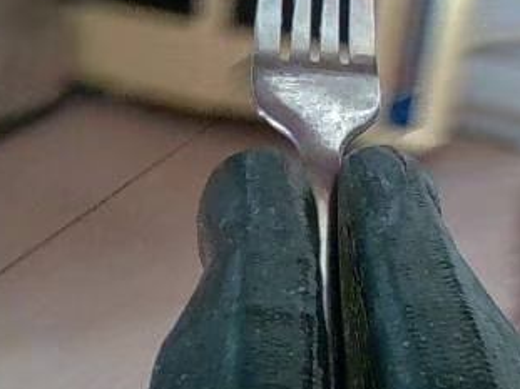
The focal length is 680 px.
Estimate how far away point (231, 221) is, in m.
0.08
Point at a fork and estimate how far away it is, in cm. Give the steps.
Pixel: (315, 85)
Opposite edges: (253, 65), (375, 65)
Size in pixels = 375 - 253 = 122 px
True size ~ 2.3 cm
Distance from the camera = focal length * true size / size in pixels = 680 * 2.3 / 122 = 12.8 cm
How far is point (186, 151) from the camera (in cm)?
36.6
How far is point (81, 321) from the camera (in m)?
0.24
